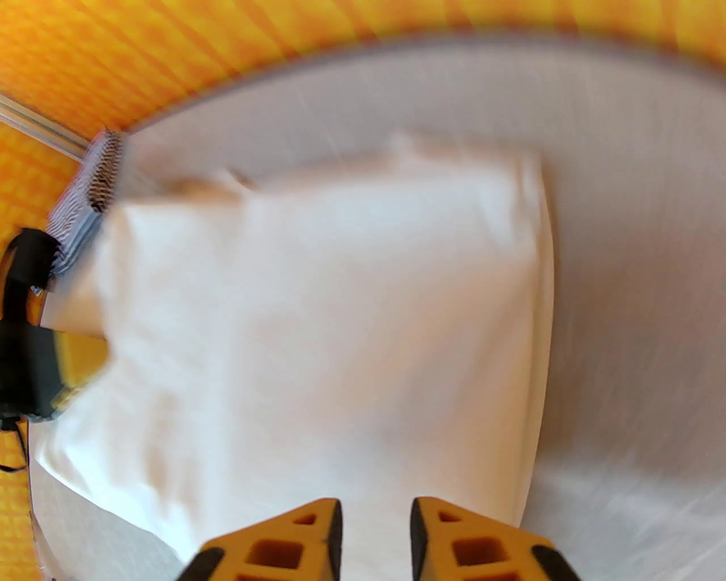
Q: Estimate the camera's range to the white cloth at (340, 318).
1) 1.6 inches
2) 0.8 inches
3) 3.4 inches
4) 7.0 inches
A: 4
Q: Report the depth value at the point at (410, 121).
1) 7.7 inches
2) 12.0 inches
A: 1
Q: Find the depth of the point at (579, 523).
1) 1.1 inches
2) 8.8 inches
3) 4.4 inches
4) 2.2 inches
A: 3
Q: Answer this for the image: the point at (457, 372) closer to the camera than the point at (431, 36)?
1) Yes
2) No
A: 1
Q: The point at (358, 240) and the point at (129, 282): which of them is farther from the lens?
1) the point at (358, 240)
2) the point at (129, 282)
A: 2
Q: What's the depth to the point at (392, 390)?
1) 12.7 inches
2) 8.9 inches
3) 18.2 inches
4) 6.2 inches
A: 4
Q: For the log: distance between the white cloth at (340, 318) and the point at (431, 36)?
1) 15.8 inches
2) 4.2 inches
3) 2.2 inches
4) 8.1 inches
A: 4
